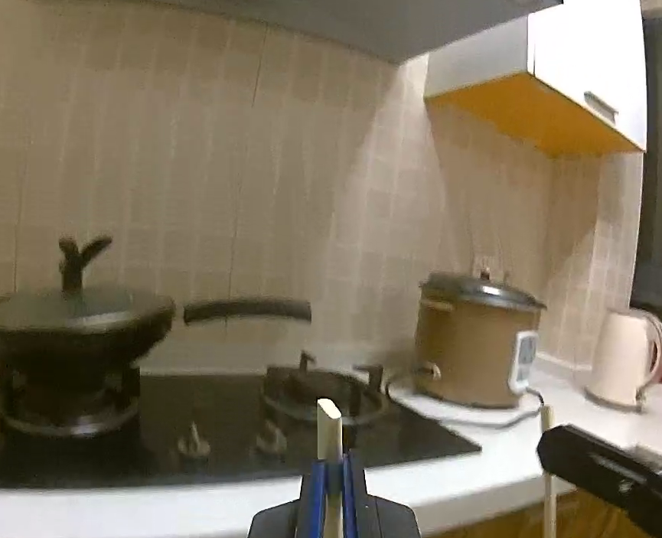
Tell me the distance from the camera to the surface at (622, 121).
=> 39.7 in.
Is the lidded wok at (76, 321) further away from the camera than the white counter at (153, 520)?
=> Yes.
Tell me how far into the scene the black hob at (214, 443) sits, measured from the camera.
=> 21.6 in.
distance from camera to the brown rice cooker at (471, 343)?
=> 33.6 in.
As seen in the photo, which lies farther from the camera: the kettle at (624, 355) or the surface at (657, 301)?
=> The surface at (657, 301).
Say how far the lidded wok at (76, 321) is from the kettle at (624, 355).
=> 43.5 in.
